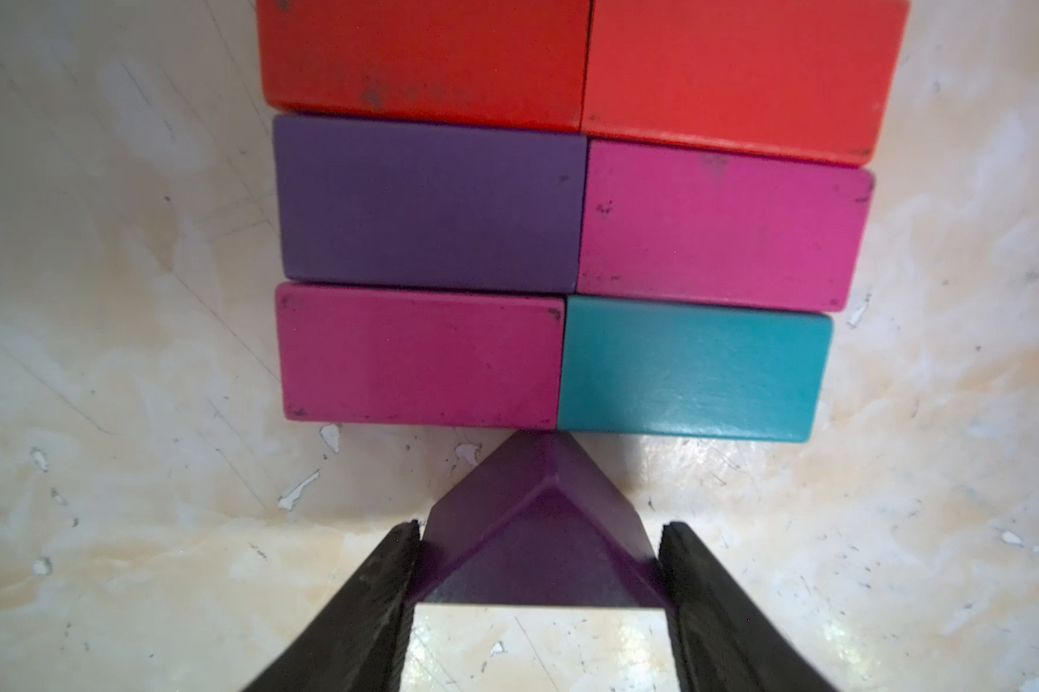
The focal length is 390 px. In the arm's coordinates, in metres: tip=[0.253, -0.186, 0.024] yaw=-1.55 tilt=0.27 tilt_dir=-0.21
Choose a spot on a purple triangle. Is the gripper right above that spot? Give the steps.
Purple triangle: at (534, 506)
Where the gripper would land: (534, 548)
Offset right in the image: about -0.001 m
Offset up in the image: about 0.022 m
Image right, in the arm's axes = (cos(yaw), sin(yaw)) = (cos(-1.55), sin(-1.55)) = (0.021, -1.000)
Image up, in the arm's axes = (-sin(yaw), cos(yaw)) = (1.000, 0.021)
Move = offset right * image right + offset up * image up = -0.001 * (0.021, -1.000) + 0.022 * (1.000, 0.021) = (0.022, 0.001) m
Goal = tip + move = (0.253, -0.186) + (0.022, 0.001) = (0.275, -0.185) m
Length of the move = sqrt(0.022^2 + 0.001^2) = 0.022 m
Lined up (within 0.02 m)? 0.022 >= 0.02, so no
